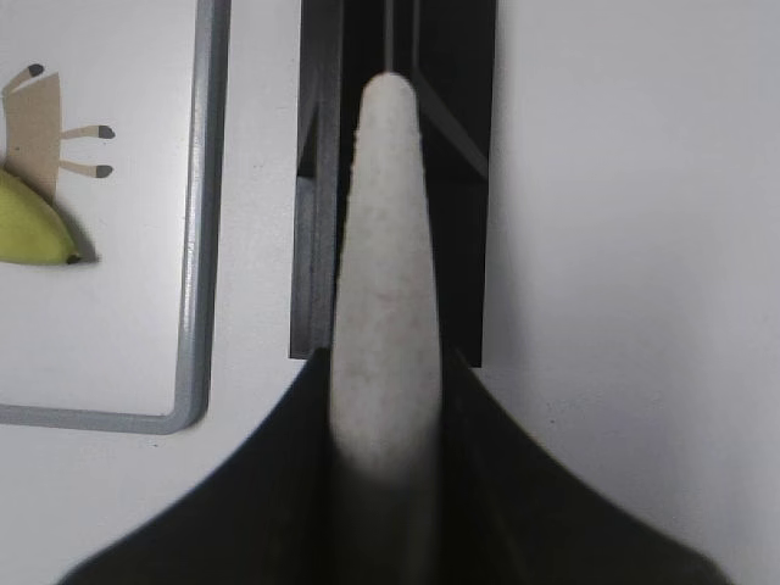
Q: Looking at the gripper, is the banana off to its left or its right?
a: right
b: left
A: b
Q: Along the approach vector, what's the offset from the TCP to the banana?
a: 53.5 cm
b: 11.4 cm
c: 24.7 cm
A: b
